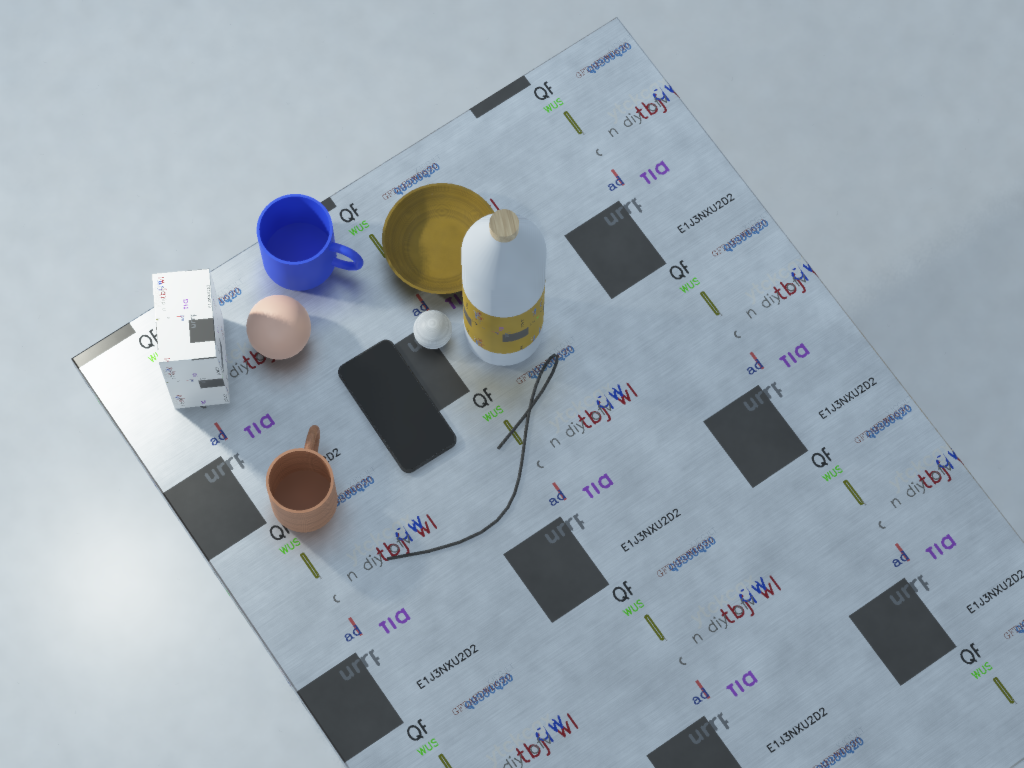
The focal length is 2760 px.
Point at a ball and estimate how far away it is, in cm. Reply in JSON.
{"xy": [278, 327], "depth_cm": 299.8}
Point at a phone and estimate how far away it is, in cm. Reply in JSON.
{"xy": [397, 406], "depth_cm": 303.3}
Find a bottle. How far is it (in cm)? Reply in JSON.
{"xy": [503, 287], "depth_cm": 283.4}
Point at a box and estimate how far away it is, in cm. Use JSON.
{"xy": [191, 338], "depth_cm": 290.3}
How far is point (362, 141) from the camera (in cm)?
380.5
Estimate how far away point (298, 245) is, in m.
3.098
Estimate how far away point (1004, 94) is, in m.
3.832
